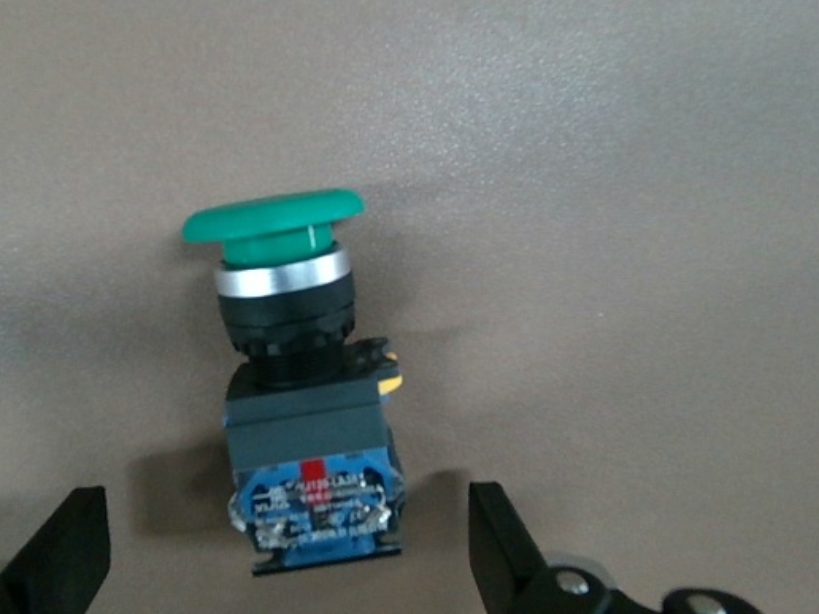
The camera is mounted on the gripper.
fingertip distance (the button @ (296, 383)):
2.0 inches
